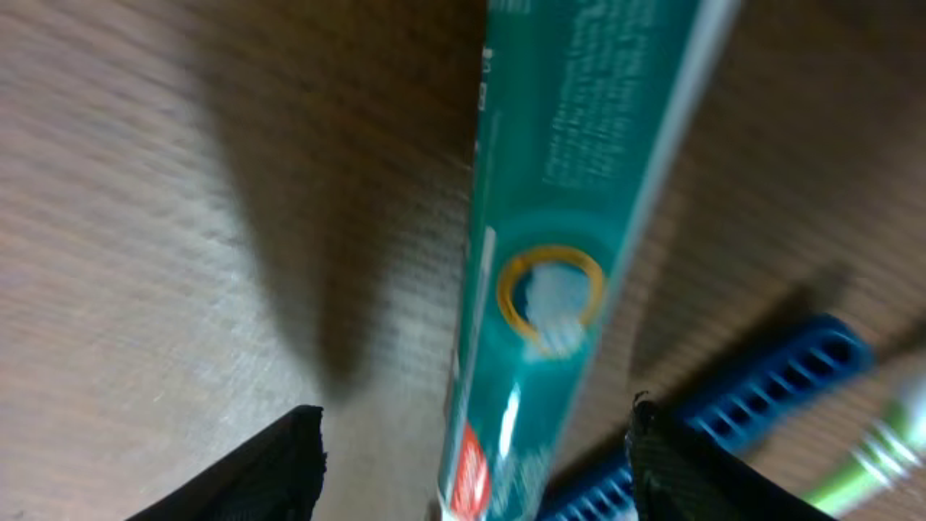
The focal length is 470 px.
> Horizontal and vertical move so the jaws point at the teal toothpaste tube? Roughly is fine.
Needs 2 cm to the right and 7 cm up to point at the teal toothpaste tube.
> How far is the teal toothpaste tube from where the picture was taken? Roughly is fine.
Roughly 5 cm from the viewpoint.
